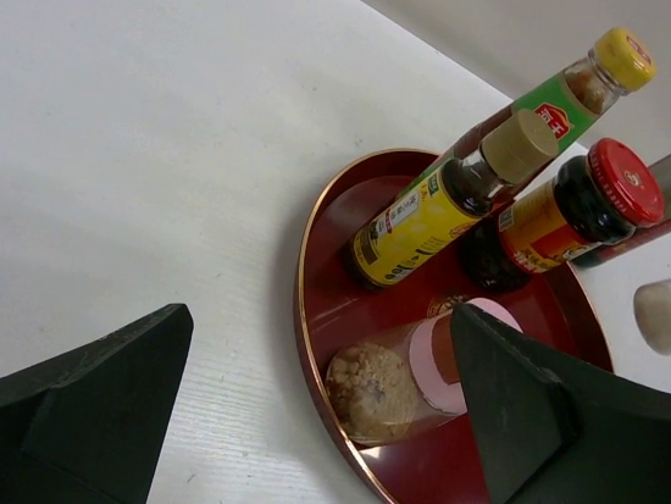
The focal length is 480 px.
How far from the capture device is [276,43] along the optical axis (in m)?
0.406

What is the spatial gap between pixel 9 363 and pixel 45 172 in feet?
0.342

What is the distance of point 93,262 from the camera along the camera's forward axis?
247 mm

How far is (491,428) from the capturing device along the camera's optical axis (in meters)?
0.112

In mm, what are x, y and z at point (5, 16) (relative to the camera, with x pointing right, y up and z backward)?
(-199, 142, -286)

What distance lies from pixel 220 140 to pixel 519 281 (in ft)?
0.821

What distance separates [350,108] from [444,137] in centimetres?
11.3

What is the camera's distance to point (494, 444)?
109 mm

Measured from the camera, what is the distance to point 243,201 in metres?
0.314

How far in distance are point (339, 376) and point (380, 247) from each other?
0.271 feet

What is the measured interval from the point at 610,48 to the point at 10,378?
277 millimetres

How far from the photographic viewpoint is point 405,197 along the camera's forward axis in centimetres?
28.4

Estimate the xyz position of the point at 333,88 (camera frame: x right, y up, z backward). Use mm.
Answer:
(-2, 143, -418)

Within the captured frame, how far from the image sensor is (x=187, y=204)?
0.292m

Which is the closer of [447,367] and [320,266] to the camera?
[447,367]

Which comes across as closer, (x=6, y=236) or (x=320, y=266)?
(x=6, y=236)

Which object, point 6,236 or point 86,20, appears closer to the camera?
point 6,236

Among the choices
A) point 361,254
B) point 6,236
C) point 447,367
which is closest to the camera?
point 447,367

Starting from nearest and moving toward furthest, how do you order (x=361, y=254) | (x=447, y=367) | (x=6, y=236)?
1. (x=447, y=367)
2. (x=6, y=236)
3. (x=361, y=254)

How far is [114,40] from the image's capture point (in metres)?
0.319

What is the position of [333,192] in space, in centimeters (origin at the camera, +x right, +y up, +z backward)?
(-0.1, 4.2, -33.4)

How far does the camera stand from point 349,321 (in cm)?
31.0

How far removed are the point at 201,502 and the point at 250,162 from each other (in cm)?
21.2
